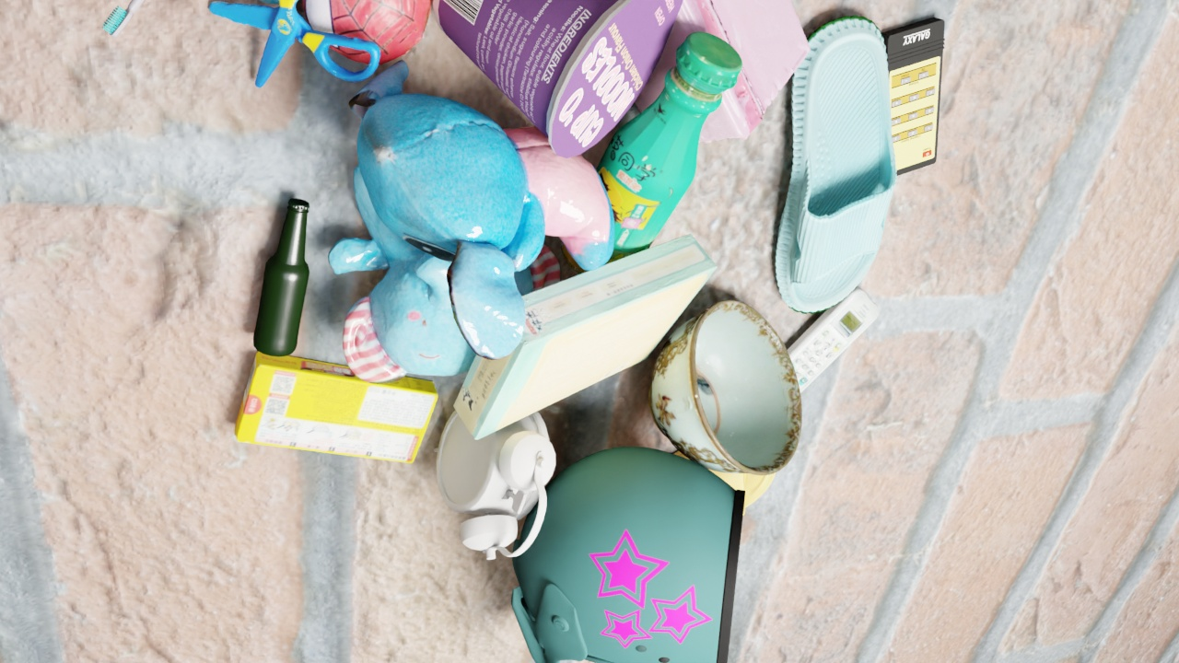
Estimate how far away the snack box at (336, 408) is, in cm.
71.4
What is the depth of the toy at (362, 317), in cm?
64.1
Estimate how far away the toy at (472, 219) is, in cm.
57.1
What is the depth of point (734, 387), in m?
0.737
